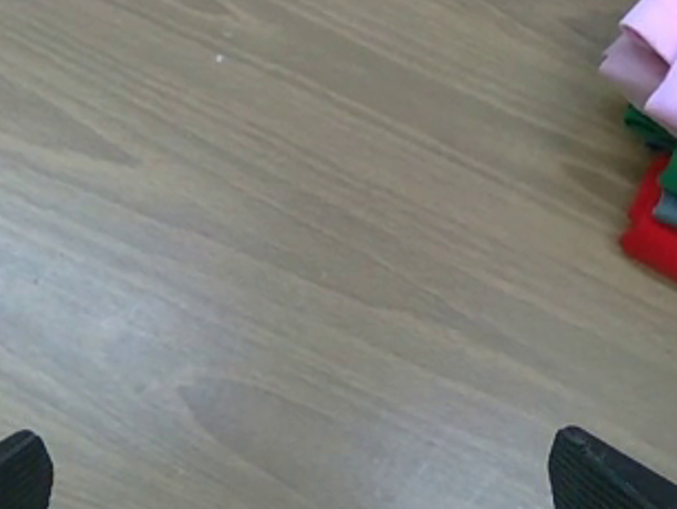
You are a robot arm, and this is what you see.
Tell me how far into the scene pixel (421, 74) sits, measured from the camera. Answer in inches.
13.8
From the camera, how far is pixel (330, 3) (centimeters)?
35.8
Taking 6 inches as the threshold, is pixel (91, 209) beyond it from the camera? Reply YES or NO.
YES
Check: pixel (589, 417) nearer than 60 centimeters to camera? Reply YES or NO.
YES
